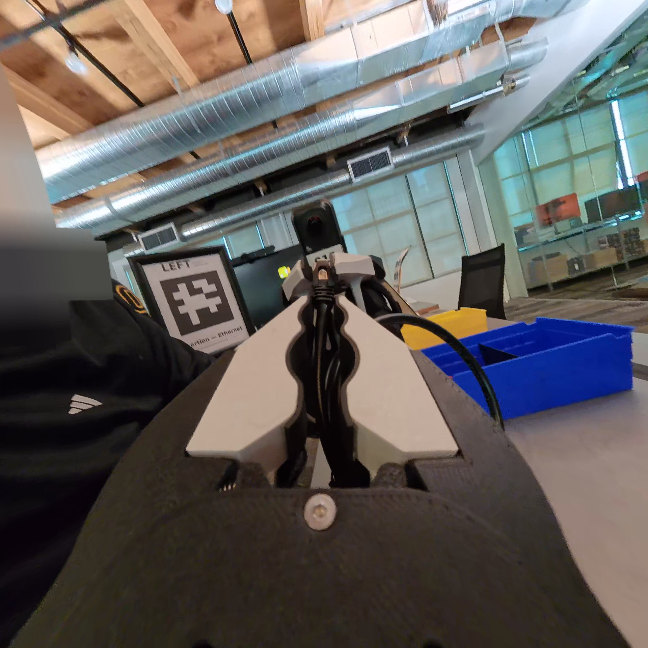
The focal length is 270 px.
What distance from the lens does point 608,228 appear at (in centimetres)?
426.7

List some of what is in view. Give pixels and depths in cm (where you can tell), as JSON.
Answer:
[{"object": "blue divided bin", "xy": [561, 371], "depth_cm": 43.1}, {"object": "black ethernet cord", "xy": [324, 350]}]

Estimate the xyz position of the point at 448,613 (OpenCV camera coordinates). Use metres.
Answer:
(0.018, 0.041, 0.039)

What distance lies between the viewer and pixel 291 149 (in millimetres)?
3154

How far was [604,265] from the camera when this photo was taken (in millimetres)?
4292

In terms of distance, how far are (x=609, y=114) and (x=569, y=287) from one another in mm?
2866

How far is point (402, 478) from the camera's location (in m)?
0.06

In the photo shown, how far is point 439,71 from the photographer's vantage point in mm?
2920

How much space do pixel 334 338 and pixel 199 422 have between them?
81mm

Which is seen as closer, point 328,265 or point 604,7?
point 328,265

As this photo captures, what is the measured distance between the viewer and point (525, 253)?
184.65 inches

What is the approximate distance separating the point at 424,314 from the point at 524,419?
1.51 m

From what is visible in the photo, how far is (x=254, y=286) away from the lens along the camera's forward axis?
4.04m

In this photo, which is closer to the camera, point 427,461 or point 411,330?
point 427,461

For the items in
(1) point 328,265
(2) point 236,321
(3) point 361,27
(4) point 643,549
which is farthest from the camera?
(3) point 361,27

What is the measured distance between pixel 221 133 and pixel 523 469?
134.54 inches

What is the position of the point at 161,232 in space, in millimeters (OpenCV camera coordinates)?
(-2759, -1555, 4615)

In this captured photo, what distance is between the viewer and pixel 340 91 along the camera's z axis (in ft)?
8.57
